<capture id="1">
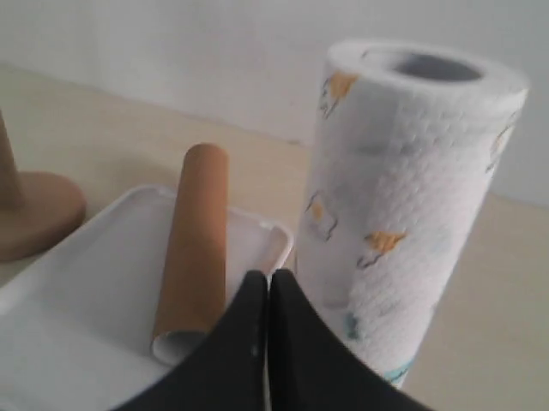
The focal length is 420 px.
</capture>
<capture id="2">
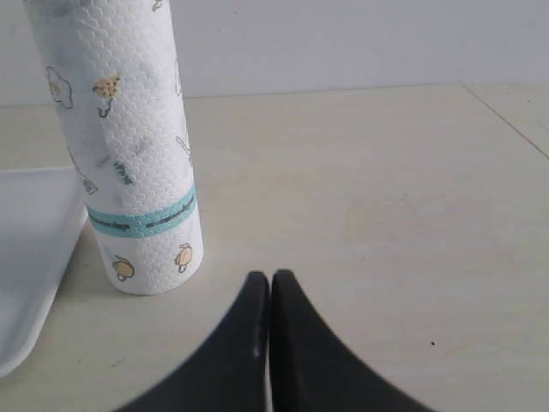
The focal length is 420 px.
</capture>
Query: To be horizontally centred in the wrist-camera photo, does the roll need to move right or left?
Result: right
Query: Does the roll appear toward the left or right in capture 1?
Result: right
